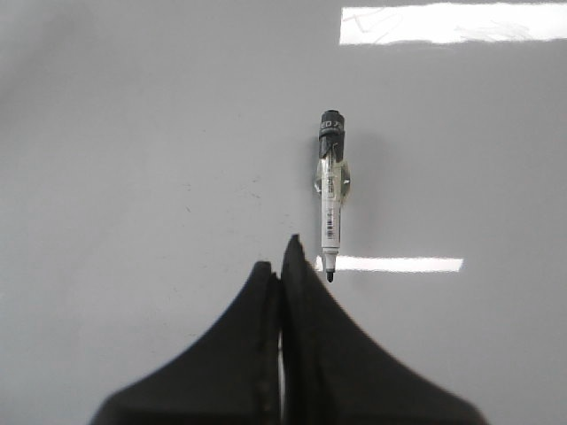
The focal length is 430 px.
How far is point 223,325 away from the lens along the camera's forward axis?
86 millimetres

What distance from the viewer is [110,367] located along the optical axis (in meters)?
0.333

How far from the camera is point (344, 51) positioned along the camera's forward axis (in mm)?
391

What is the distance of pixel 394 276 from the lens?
0.349m

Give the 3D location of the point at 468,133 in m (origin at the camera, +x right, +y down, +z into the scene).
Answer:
(0.158, -0.051, 0.374)

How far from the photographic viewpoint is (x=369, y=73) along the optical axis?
0.387m

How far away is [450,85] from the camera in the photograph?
383mm

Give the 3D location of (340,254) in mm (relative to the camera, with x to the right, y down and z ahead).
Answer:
(46, 50, 353)

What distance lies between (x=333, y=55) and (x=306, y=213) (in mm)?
146

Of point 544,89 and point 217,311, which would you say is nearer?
point 217,311

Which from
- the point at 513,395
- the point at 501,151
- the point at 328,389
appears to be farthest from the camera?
the point at 501,151

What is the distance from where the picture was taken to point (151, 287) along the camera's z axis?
347 millimetres

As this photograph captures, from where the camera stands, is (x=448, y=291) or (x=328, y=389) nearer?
(x=328, y=389)

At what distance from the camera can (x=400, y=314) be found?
342mm

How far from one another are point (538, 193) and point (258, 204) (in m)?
0.232

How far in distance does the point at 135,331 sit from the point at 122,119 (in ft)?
0.582

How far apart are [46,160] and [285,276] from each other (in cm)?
32.9

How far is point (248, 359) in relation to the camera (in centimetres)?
7.0

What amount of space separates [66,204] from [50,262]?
0.049m

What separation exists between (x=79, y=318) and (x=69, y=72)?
212 millimetres

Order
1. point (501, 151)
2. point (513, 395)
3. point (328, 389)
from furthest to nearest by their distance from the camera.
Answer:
1. point (501, 151)
2. point (513, 395)
3. point (328, 389)

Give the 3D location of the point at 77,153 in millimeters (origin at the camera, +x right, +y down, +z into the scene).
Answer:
(-176, -33, 372)

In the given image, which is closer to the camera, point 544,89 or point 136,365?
point 136,365
